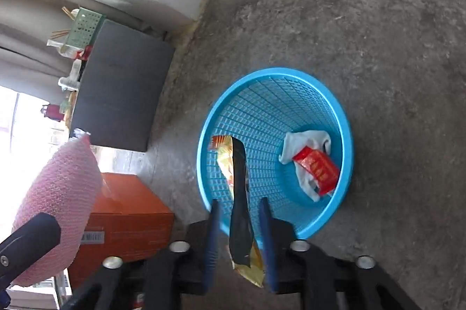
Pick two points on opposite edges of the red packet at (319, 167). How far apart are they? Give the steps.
Real size ≈ 4.9 cm
Endpoints: (310, 174), (331, 159)
Apparent size = √((331 − 310)² + (174 − 159)²) = 26 px
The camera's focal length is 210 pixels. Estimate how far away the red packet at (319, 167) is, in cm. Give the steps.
Distance = focal length × real size ÷ apparent size = 210 × 4.9 ÷ 26 = 39.6 cm
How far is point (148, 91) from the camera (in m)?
0.903
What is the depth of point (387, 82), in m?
0.357
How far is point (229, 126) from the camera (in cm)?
38.6
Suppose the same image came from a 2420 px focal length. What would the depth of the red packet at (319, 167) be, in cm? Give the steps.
Distance = focal length × real size ÷ apparent size = 2420 × 4.9 ÷ 26 = 456.1 cm
